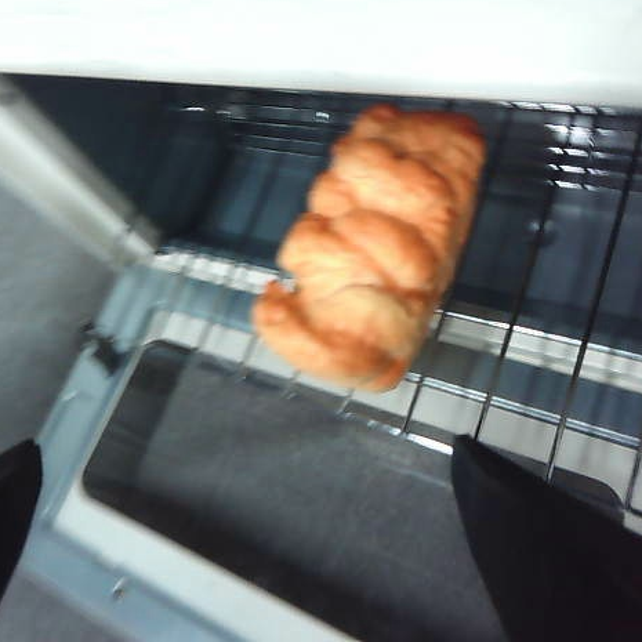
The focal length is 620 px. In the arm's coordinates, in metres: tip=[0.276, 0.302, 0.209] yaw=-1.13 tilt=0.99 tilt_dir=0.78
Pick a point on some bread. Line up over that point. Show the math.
Bread: pixel (380, 242)
Where the gripper would land: (436, 578)
Error right in the image ≈ 0.020 m, after correcting for the viewing angle (in raw pixels, the point is left of the landing spot)
Error up in the image ≈ 0.082 m
Image right, in the arm's axes = (cos(yaw), sin(yaw)) = (cos(-1.13), sin(-1.13)) = (0.427, -0.904)
Image up, in the arm's axes = (-sin(yaw), cos(yaw)) = (0.904, 0.427)
Move = error right * image right + error up * image up = 0.020 * (0.427, -0.904) + 0.082 * (0.904, 0.427) = (0.083, 0.017) m
Target = tip + move = (0.276, 0.302) + (0.083, 0.017) = (0.359, 0.319) m
Length of the move = sqrt(0.083^2 + 0.017^2) = 0.085 m
Lined up before the move (within 0.02 m)? 0.085 >= 0.02, so no
